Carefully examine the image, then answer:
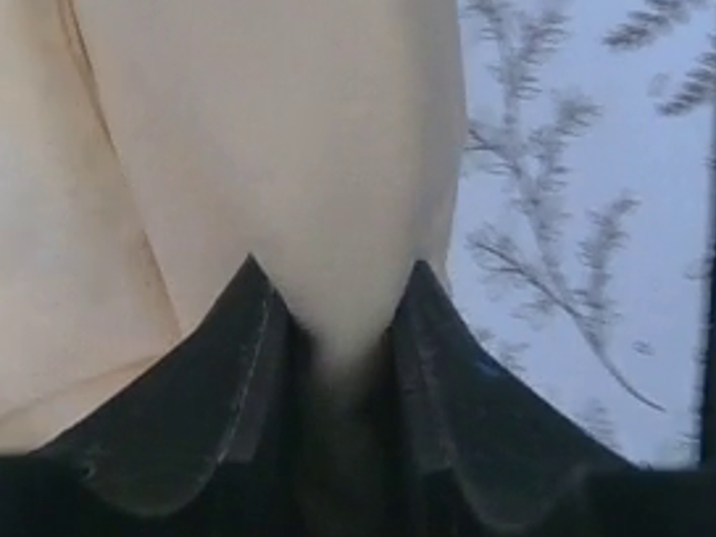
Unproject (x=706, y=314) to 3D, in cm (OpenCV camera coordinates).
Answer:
(7.9, 1.0, 23.7)

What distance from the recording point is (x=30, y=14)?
172mm

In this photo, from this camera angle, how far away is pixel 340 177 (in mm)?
128

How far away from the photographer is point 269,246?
0.131 metres

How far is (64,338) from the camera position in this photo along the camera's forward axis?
181 millimetres

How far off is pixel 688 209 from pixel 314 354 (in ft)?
0.435

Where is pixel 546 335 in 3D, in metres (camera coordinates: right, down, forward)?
(0.040, 0.014, 0.223)

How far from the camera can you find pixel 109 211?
17.5cm

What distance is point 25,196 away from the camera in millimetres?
172

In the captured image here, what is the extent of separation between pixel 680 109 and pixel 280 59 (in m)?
0.116

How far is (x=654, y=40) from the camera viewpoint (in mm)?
214

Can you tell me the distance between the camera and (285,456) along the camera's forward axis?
107mm

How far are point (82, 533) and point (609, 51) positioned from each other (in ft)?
0.618

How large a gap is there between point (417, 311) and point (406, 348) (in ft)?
0.038

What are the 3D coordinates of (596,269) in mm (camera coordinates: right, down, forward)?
(51, 0, 223)

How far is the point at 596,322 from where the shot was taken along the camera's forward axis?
0.227 metres
